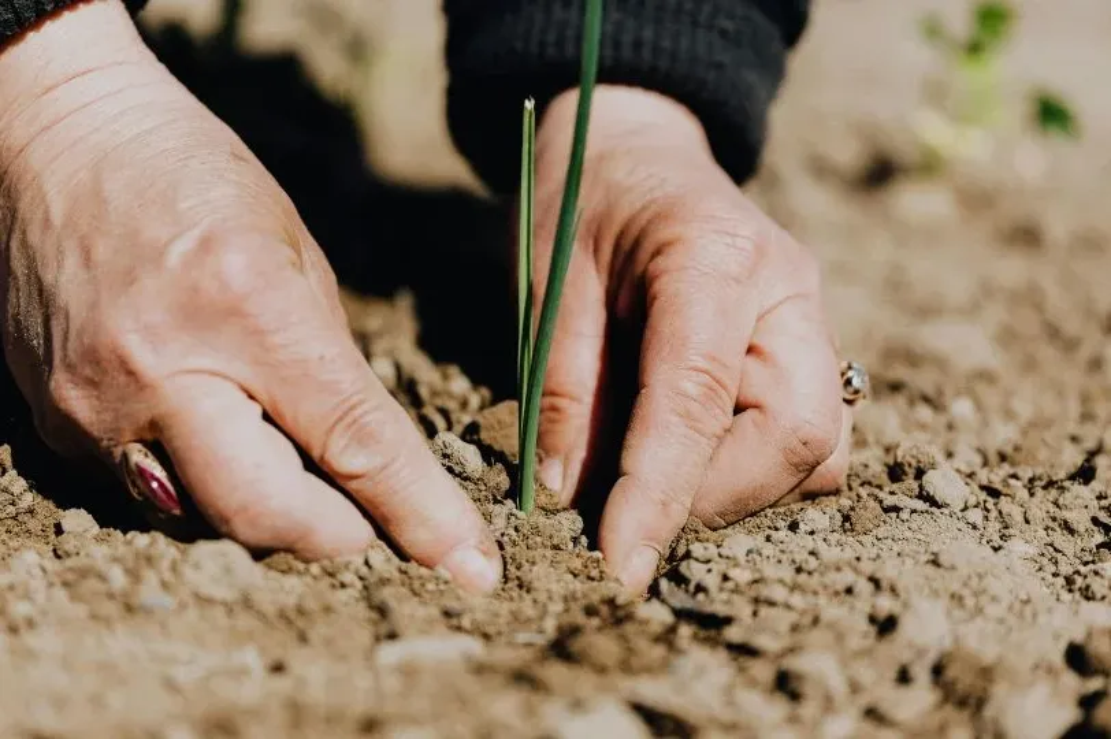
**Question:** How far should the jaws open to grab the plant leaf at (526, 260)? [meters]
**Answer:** 0.003 metres

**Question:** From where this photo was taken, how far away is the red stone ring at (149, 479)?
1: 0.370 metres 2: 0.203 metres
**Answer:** 1

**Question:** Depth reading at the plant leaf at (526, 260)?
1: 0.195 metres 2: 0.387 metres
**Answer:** 2

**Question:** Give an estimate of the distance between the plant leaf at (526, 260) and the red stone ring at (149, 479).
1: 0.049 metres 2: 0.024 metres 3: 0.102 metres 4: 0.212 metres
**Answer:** 3

